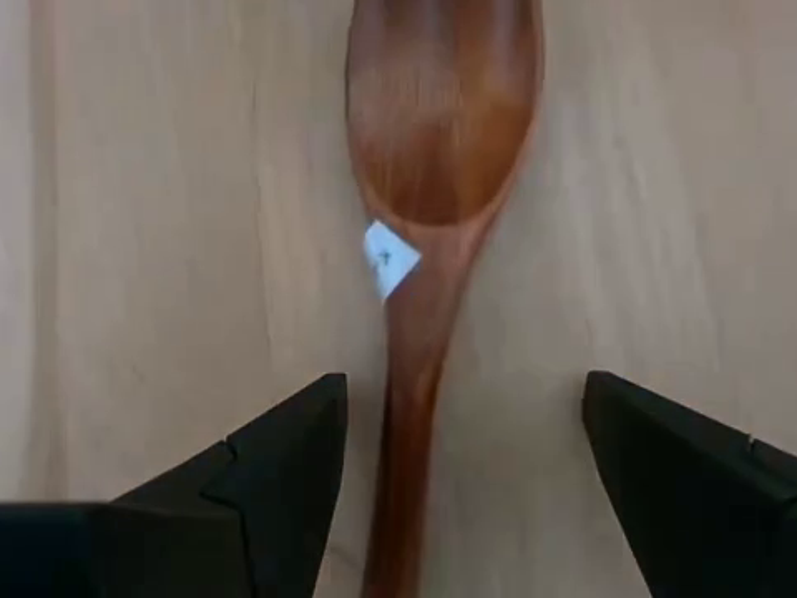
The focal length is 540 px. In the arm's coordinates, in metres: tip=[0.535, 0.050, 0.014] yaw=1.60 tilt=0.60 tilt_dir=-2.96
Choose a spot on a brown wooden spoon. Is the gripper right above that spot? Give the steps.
Brown wooden spoon: at (445, 55)
Spot straight below the gripper: (464, 395)
Gap right in the image: about -0.003 m
Gap up in the image: about 0.069 m
Image right, in the arm's axes = (cos(yaw), sin(yaw)) = (cos(1.60), sin(1.60)) = (-0.029, 1.000)
Image up, in the arm's axes = (-sin(yaw), cos(yaw)) = (-1.000, -0.029)
Move = gap right * image right + gap up * image up = -0.003 * (-0.029, 1.000) + 0.069 * (-1.000, -0.029) = (-0.069, -0.005) m
New position = tip + move = (0.535, 0.050) + (-0.069, -0.005) = (0.466, 0.045) m
Distance to move = sqrt((-0.069)^2 + (-0.005)^2) = 0.069 m
Lined up (within 0.02 m)? 0.069 >= 0.02, so no
